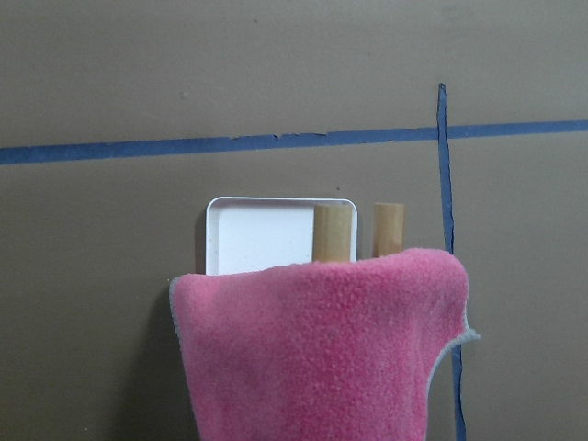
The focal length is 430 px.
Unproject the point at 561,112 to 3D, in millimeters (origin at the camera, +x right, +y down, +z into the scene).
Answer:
(232, -96, 370)

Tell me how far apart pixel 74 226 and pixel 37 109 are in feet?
0.236

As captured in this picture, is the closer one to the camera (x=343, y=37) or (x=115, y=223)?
(x=115, y=223)

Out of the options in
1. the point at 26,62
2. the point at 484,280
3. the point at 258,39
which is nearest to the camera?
the point at 26,62

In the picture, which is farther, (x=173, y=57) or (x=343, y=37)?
(x=343, y=37)

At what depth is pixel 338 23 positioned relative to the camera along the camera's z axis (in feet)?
1.002

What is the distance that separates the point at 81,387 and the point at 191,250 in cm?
10.8

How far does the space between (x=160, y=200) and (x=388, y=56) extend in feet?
0.642

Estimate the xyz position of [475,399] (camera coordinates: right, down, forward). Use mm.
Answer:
(152, 148, 357)

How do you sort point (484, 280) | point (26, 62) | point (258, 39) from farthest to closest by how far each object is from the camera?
point (484, 280) → point (258, 39) → point (26, 62)

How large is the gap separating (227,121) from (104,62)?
8.2cm

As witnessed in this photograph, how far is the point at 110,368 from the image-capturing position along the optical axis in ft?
0.890

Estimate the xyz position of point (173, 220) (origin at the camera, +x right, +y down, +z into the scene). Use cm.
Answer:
(-7.9, -0.1, 27.8)

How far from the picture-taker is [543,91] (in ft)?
1.190

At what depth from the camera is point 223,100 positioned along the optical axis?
0.932ft

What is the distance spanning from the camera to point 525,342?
37.1 cm

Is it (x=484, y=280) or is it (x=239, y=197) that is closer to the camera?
(x=239, y=197)

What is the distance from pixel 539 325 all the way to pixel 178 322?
1.043ft

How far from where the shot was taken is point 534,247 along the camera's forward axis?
0.368 metres

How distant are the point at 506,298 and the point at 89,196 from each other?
1.087 ft

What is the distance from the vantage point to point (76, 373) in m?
0.265

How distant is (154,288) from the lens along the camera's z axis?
0.277m

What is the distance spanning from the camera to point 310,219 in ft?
1.001
